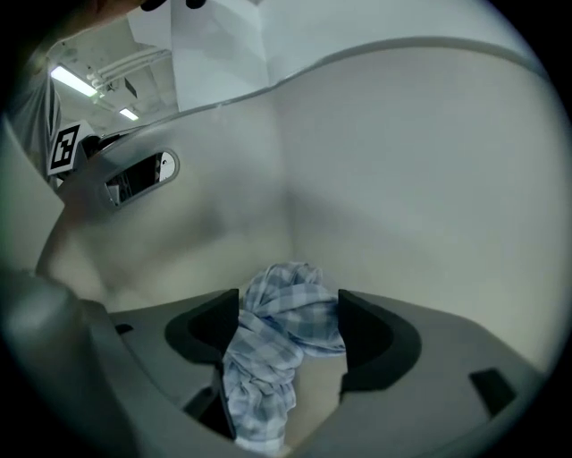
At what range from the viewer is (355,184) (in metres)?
0.218

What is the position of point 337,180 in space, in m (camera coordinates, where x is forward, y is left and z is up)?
(0.238, -0.096, 0.088)

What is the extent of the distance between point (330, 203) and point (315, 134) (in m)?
0.140

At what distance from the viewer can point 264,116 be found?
0.252 meters

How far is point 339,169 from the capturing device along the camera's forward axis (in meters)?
0.226

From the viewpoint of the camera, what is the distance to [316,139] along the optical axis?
224mm

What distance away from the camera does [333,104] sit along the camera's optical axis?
0.169 metres

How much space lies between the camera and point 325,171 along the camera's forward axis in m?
0.245

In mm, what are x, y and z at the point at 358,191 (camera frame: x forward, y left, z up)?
(221, -130, 63)

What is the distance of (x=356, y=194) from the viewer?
226 millimetres

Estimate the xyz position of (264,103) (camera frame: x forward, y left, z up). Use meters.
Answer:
(0.237, 0.047, 0.275)

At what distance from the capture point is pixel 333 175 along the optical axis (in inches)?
9.38

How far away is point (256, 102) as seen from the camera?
0.228 m
